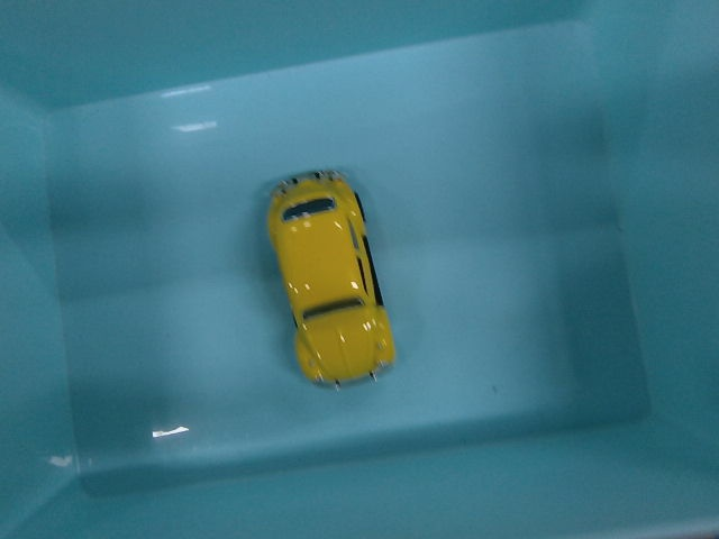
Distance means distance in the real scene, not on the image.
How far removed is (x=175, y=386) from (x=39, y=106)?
0.180 m

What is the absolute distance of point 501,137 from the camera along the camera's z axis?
0.955 ft

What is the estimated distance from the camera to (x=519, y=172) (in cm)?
29.0

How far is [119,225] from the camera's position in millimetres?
299

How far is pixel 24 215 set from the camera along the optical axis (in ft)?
0.937

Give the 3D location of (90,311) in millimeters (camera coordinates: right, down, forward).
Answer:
(-155, 25, 298)

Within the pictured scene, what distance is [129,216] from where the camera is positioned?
11.76 inches

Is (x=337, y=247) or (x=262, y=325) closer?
(x=337, y=247)

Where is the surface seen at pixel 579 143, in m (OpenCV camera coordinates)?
(0.123, -0.070, 0.290)

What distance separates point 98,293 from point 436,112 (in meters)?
0.219

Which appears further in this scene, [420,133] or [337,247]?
[420,133]

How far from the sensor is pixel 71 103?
30.1 cm

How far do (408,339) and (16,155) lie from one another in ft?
0.788

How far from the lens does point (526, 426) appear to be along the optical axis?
0.287m

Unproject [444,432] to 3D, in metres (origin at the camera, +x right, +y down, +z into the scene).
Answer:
(0.047, 0.092, 0.288)

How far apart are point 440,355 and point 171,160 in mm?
190

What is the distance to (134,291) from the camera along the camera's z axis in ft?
0.975

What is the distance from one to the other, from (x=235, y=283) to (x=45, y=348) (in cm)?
11.1

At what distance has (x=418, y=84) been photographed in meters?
0.294

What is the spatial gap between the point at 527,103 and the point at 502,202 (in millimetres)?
58
